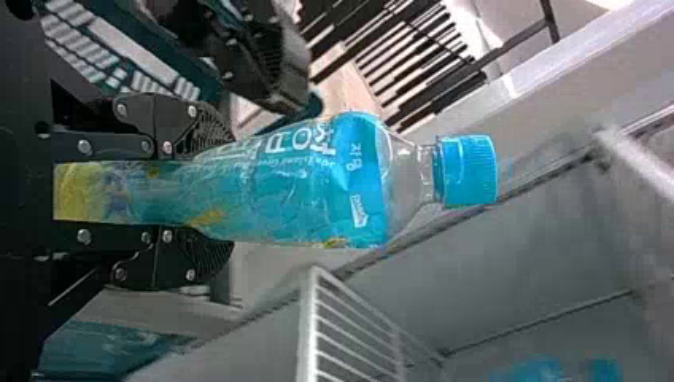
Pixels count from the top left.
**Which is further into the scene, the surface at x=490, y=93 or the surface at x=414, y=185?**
the surface at x=490, y=93

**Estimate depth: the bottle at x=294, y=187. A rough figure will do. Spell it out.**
one hundred twelve millimetres

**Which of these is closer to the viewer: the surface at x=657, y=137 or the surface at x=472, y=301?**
the surface at x=657, y=137

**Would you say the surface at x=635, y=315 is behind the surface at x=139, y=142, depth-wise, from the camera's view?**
yes

